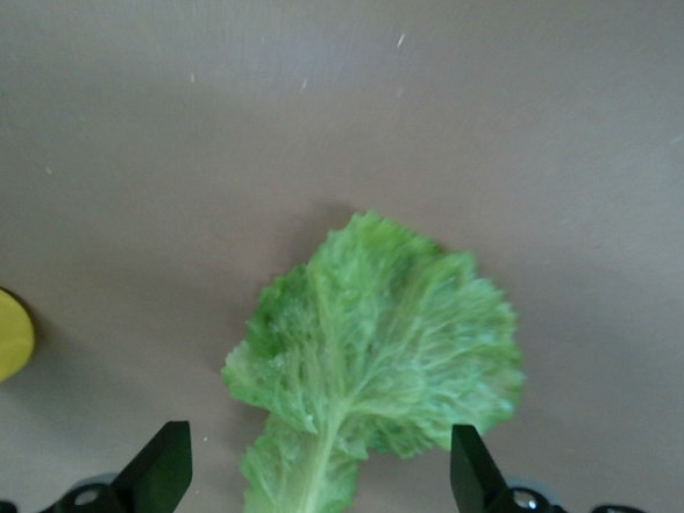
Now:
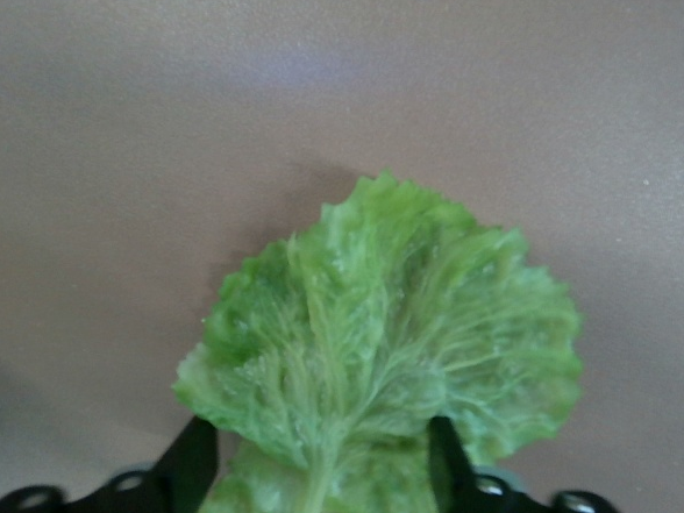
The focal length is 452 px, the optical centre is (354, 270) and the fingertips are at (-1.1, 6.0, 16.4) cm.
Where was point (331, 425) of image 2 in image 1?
[334, 404]
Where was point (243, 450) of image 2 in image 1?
[272, 418]
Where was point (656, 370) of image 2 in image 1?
[580, 359]
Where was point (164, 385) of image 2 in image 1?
[215, 369]
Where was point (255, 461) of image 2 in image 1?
[280, 425]
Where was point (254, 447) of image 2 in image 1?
[278, 417]
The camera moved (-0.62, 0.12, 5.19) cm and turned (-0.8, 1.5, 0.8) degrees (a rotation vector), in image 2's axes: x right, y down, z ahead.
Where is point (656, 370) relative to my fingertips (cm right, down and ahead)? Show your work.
Match in image 1: (580, 359)
Lens distortion: small
Without the rotation = (580, 359) rotated by (0.8, -1.5, -0.8) degrees = (566, 348)
Disparity in x = 566 - 656 = -90 px
Pixels from centre = 566 - 354 = 212 px
Depth = (focal length * move right - pixels from centre * move ahead) / disparity = (452 * (-0.62) - 212 * 5.19) / (-90) = (-280.24 - 1100.28) / (-90) = -1380.52 / (-90) = 15.3 cm
Right of the camera ~ 10.4 cm
Down from the camera ~ 3.4 cm
Offset = (right, down, depth) - fingertips = (10.4, 3.4, 15.3) - (-1.1, 6.0, 16.4) = (11.5, -2.6, -1.1) cm
Is that point where the fingertips would close? no
